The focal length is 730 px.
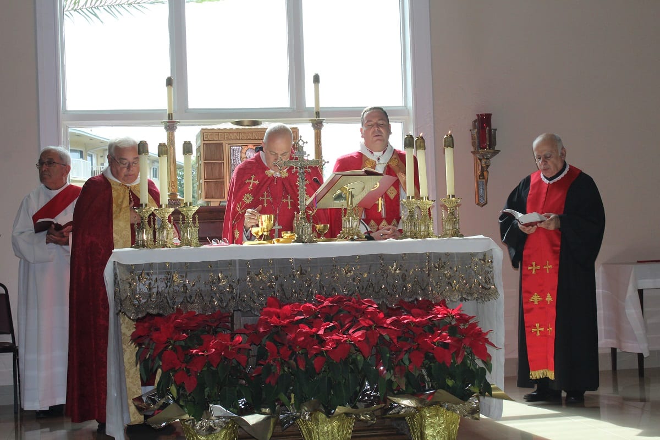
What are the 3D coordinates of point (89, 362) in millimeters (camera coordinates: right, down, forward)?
(-1618, 962, 4895)

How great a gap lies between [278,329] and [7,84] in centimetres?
424

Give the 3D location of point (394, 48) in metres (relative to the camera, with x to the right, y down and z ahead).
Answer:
(0.64, -1.72, 7.26)

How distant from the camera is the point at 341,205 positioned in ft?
13.8

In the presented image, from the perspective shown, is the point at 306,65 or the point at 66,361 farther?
the point at 306,65

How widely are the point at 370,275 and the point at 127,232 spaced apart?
198cm

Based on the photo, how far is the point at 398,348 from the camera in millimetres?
3604

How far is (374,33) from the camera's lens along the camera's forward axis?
7.26m

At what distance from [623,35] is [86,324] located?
5.72 metres

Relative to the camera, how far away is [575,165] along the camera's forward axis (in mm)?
7133

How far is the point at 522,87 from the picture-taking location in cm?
707

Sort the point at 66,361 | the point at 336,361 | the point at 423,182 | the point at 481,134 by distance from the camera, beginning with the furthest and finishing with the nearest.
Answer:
the point at 481,134 > the point at 66,361 > the point at 423,182 > the point at 336,361

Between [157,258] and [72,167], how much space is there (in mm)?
3381

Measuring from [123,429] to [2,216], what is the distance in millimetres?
3074

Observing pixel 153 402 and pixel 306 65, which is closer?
pixel 153 402

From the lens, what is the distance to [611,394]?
5715 millimetres

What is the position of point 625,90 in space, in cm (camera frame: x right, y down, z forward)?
(293, -129, 722)

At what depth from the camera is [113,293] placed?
3.76 m

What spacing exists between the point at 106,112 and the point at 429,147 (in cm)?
306

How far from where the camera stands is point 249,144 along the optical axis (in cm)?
643

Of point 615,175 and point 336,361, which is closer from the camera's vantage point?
point 336,361

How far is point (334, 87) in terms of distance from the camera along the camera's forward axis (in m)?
7.21

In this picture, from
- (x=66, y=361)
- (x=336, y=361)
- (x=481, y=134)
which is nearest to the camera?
(x=336, y=361)
